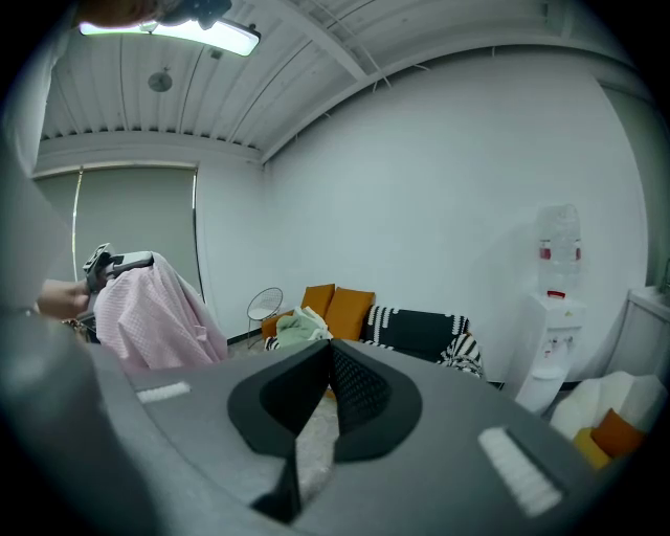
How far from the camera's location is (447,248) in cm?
101.3

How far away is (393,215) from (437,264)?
0.538 meters

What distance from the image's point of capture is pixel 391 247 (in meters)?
1.313

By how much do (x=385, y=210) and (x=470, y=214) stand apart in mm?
669

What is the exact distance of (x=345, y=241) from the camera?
1.595 m

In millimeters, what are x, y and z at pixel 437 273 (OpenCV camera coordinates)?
(817, 73, 1086)

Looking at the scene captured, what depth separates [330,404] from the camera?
1.063 meters

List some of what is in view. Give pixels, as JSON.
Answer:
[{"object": "pink cloth", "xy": [152, 309]}]

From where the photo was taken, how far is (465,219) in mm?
901

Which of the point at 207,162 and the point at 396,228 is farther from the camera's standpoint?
the point at 207,162

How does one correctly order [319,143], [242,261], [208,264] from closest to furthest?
[319,143] < [208,264] < [242,261]

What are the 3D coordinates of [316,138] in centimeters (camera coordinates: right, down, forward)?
(-18.1, -159.7, 169.8)

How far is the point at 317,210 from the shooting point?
179.8cm

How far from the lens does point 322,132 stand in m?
1.622

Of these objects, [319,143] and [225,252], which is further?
[225,252]

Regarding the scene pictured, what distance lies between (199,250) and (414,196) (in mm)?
2591

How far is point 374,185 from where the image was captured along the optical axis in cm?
133.3

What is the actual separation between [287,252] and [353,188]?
1.272 meters
